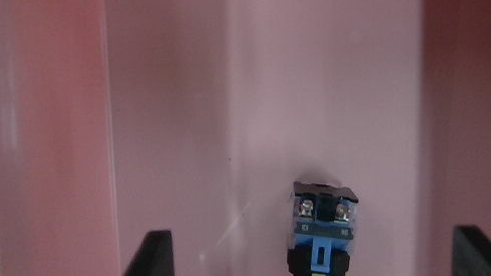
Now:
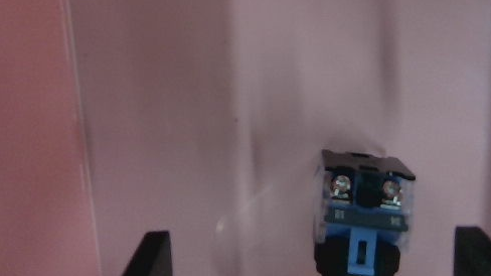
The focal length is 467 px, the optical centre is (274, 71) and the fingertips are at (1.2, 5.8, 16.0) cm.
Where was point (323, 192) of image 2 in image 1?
[294, 212]
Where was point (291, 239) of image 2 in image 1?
[269, 252]
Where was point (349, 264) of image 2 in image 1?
[312, 264]
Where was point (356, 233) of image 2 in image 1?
[317, 241]
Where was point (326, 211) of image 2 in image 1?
[295, 225]
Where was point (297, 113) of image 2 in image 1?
[275, 155]
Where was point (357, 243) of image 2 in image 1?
[318, 248]
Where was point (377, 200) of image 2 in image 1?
[332, 217]
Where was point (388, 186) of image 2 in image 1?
[340, 207]
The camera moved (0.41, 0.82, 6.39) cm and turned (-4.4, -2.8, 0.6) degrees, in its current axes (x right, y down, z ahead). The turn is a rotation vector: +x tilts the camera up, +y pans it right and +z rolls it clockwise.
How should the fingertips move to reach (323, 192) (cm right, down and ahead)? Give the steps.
In image 1: (294, 212)
Lens distortion: small
With the camera's turn undone = (294, 212) rotated by (4.4, 2.8, -0.6) degrees = (318, 174)
Shift in y = 174 - 192 = -18 px
Pixels from centre = 174 - 71 = 103 px
Depth = (focal length * move down - pixels from centre * move ahead) / shift = (467 * 0.82 - 103 * 6.39) / (-18) = (382.94 - 658.17) / (-18) = -275.23 / (-18) = 15.3 cm
Right of the camera = (x - centre x) * depth / focal length = (323 - 274) * 15.3 / 467 = 1.6 cm
Down from the camera = (y - centre y) * depth / focal length = (192 - 71) * 15.3 / 467 = 4.0 cm
From the fingertips = (right, down, depth) - fingertips = (1.6, 4.0, 15.3) - (1.2, 5.8, 16.0) = (0.4, -1.8, -0.7) cm
Between the fingers? no
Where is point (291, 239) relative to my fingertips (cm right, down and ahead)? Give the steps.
In image 1: (269, 252)
Lens distortion: small
With the camera's turn undone = (269, 252) rotated by (4.4, 2.8, -0.6) degrees = (293, 212)
Shift in y = 212 - 239 = -27 px
Pixels from centre = 212 - 71 = 141 px
Depth = (focal length * move down - pixels from centre * move ahead) / shift = (467 * 0.82 - 141 * 6.39) / (-27) = (382.94 - 900.99) / (-27) = -518.05 / (-27) = 19.2 cm
Right of the camera = (x - centre x) * depth / focal length = (291 - 274) * 19.2 / 467 = 0.7 cm
Down from the camera = (y - centre y) * depth / focal length = (239 - 71) * 19.2 / 467 = 6.9 cm
From the fingertips = (right, down, depth) - fingertips = (0.7, 6.9, 19.2) - (1.2, 5.8, 16.0) = (-0.5, 1.1, 3.2) cm
Between the fingers? no
